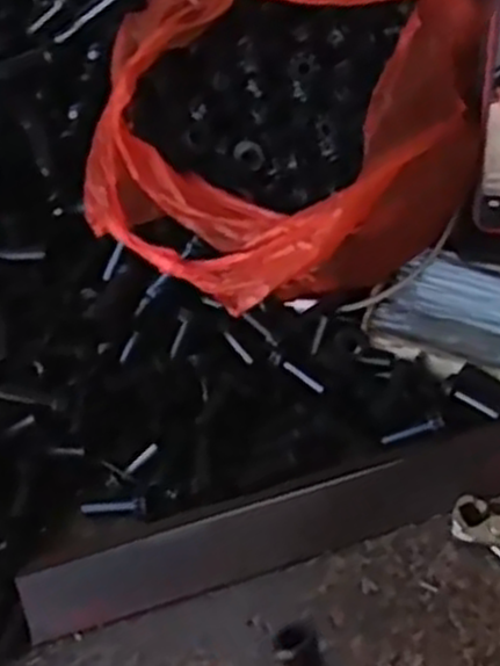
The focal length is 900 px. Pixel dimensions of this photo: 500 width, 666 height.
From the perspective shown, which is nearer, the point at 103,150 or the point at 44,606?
the point at 44,606

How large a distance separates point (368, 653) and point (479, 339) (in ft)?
0.656

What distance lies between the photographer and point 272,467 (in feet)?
1.631

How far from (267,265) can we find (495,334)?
0.153 m

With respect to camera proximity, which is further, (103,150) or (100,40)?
(100,40)

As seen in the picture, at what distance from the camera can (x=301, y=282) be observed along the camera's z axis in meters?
0.543

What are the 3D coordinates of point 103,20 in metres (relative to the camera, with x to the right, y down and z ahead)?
(-0.093, -0.200, 0.582)

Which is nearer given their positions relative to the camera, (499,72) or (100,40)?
(499,72)

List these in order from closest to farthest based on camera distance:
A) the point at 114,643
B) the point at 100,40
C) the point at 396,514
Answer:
1. the point at 114,643
2. the point at 396,514
3. the point at 100,40

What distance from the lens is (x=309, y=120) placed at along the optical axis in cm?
53.0

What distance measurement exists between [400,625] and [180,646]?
111 mm

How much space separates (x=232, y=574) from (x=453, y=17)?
0.337 meters

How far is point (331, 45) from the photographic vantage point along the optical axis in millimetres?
554

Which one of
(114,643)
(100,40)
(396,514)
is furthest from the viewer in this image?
(100,40)

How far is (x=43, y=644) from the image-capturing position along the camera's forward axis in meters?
0.457

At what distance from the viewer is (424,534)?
1.575ft

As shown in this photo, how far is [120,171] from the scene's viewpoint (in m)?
0.516

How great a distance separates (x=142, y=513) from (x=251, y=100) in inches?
9.75

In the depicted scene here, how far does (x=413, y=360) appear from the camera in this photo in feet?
1.705

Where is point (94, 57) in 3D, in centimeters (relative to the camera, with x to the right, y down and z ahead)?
(-9.8, -17.6, 58.1)

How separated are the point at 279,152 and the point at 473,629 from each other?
0.941ft

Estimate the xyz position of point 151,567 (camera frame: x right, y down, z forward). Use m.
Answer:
(-0.050, 0.120, 0.465)

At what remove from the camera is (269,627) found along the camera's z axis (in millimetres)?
454
